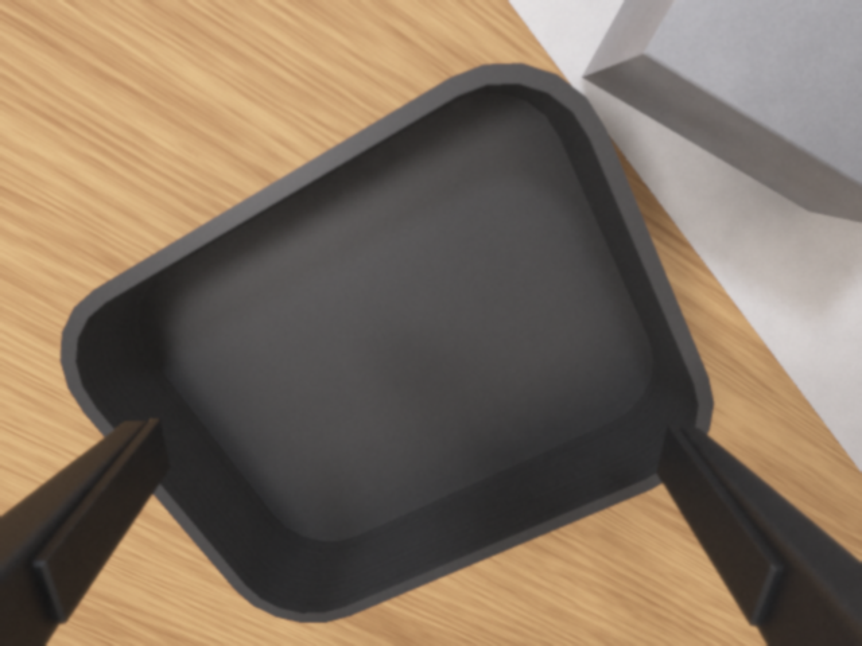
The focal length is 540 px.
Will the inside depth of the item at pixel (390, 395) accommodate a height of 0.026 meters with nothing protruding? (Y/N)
Y

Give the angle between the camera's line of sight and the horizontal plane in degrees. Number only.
71

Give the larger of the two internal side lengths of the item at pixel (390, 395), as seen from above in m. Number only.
0.172

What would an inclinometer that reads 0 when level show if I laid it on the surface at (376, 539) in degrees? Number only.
90

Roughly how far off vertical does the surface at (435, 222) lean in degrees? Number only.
90

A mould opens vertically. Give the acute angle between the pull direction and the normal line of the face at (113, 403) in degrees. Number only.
90

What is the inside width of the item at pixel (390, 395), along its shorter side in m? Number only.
0.136

